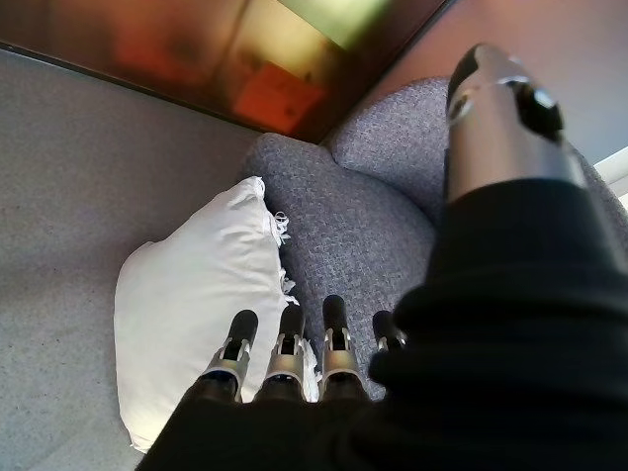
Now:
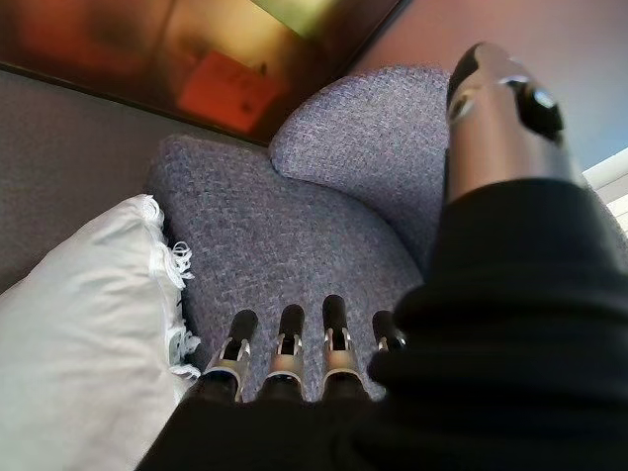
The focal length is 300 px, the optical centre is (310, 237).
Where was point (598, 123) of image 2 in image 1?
[608, 124]
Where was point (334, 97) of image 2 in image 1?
[388, 102]
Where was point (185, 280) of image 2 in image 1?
[283, 239]
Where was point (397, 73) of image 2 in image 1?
[438, 83]
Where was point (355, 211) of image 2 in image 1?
[396, 197]
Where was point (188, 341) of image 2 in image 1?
[286, 284]
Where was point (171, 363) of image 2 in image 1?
[282, 293]
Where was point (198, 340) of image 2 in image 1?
[293, 283]
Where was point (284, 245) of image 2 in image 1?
[350, 218]
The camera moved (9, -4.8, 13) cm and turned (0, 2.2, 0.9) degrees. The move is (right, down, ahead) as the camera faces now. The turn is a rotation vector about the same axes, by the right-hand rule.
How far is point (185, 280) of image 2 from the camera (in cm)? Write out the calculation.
Same point in image 1: (283, 239)
Lens distortion: small
Corrected for the turn = (283, 239) rotated by (0, -2.2, -0.9) degrees = (271, 240)
Parallax in x = 271 - 185 = 86 px
Pixels from centre = 271 - 310 = -39 px
Depth = (focal length * move right - pixels from centre * move ahead) / parallax = (300 * 9 - (-39) * 13) / 86 = (2700 - (-507)) / 86 = 3207 / 86 = 37.3 cm
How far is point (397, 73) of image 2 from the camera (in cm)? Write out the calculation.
Same point in image 1: (438, 83)
Lens distortion: small
Corrected for the turn = (438, 83) rotated by (0, -2.2, -0.9) degrees = (422, 83)
Parallax in x = 422 - 397 = 25 px
Pixels from centre = 422 - 310 = 112 px
Depth = (focal length * move right - pixels from centre * move ahead) / parallax = (300 * 9 - 112 * 13) / 25 = (2700 - 1456) / 25 = 1244 / 25 = 49.8 cm
